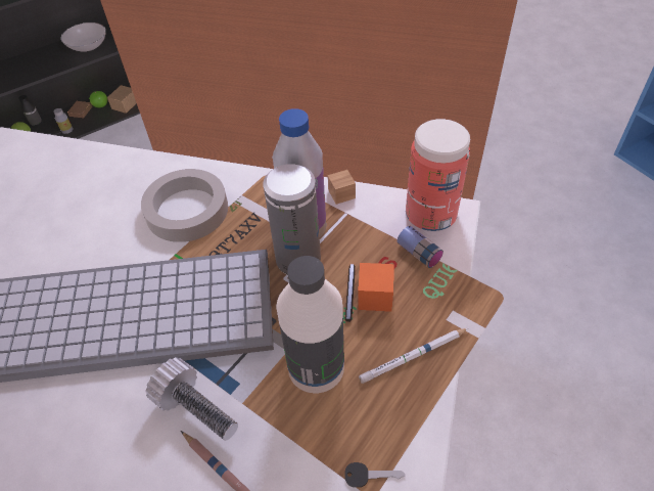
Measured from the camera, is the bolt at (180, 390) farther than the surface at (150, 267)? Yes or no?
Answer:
No.
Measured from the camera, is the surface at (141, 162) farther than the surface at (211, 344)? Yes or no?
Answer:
Yes.
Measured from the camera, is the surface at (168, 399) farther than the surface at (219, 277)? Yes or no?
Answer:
No.
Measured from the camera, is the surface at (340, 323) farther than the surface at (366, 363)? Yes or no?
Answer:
No.
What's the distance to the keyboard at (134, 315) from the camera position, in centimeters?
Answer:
63.1 cm.
